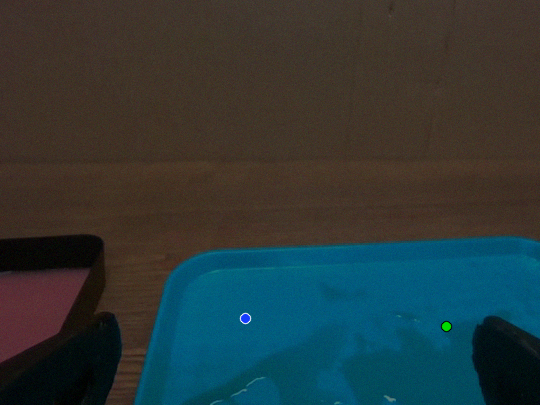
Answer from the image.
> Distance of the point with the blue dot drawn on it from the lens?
314 millimeters
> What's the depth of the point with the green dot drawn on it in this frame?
301 millimeters
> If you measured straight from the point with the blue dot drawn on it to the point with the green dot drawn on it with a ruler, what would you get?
172 millimeters
